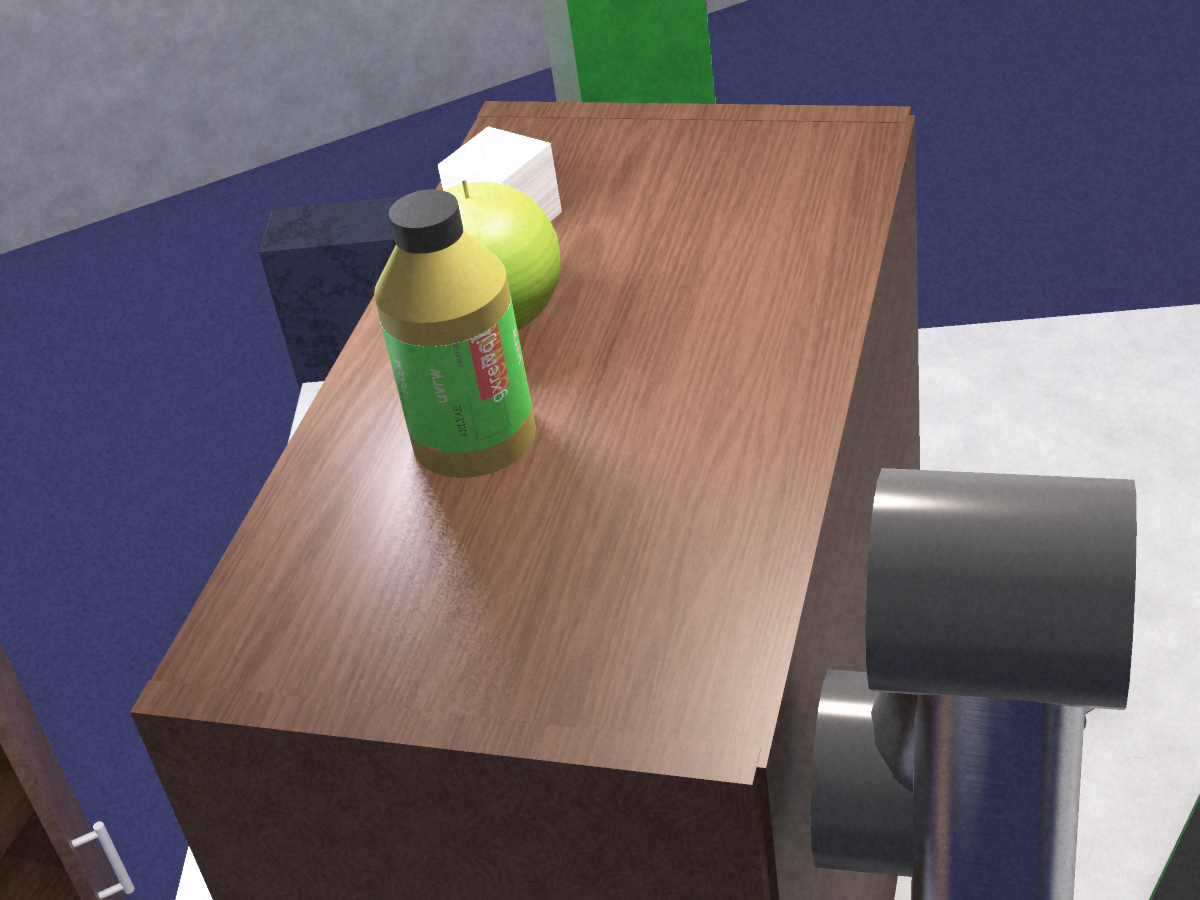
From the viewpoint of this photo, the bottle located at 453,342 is 76.4 cm away.
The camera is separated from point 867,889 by 103.1 cm.
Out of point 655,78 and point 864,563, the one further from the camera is point 655,78.
